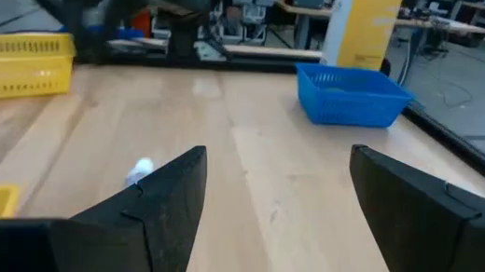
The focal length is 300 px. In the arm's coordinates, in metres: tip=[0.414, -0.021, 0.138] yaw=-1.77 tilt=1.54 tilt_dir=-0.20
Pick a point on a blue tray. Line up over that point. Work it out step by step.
Blue tray: at (350, 96)
Where the gripper would land: below the image
Offset right in the image ≈ 0.139 m
Offset up in the image ≈ 0.294 m
Image right, in the arm's axes = (cos(yaw), sin(yaw)) = (cos(-1.77), sin(-1.77)) = (-0.198, -0.980)
Image up, in the arm's axes = (-sin(yaw), cos(yaw)) = (0.980, -0.198)
Move = offset right × image right + offset up × image up = 0.139 × (-0.198, -0.980) + 0.294 × (0.980, -0.198) = (0.261, -0.194) m
Goal = tip + move = (0.414, -0.021) + (0.261, -0.194) = (0.675, -0.215) m
Length of the move = √(0.261² + (-0.194)²) = 0.325 m
Lined up before moving (within 0.02 m)? 0.325 ≥ 0.02, so no
